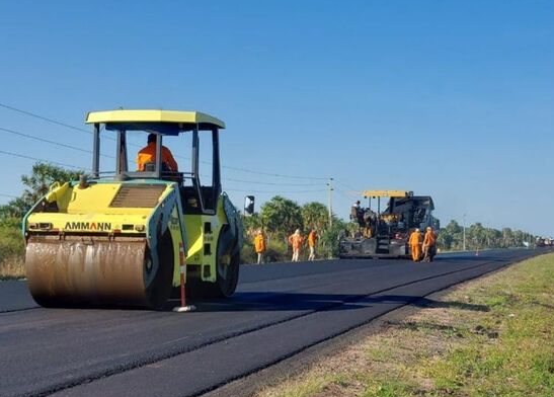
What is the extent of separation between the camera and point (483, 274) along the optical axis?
24048mm

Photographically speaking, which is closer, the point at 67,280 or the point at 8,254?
the point at 67,280

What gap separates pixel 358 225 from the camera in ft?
129

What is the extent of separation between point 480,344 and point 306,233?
45289 mm

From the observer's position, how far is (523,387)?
6.28 meters

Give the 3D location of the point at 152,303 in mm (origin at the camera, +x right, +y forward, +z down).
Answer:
(-1628, 10548, 1370)

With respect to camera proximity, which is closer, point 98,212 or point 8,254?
point 98,212

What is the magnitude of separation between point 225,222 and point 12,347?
18.2 feet

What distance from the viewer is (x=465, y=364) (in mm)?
7296

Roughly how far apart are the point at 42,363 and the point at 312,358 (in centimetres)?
245

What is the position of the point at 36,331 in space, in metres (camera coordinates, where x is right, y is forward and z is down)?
(-2.50, 8.43, 1.39)

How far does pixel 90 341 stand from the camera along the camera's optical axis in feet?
25.8

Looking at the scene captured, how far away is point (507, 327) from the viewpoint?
10.3 meters

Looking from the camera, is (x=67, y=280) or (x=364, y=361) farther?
(x=67, y=280)

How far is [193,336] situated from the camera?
8.42 metres

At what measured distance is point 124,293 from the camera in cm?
1022

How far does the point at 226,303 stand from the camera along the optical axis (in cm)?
1225

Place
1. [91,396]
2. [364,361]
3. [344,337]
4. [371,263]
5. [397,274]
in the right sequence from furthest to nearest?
[371,263] → [397,274] → [344,337] → [364,361] → [91,396]

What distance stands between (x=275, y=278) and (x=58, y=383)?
46.0ft

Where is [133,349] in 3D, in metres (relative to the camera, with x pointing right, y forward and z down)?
(-1.33, 7.47, 1.40)

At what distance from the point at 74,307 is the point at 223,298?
2868mm

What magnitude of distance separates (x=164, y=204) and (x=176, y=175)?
1.30 metres

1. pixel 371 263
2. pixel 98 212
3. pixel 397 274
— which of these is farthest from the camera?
pixel 371 263
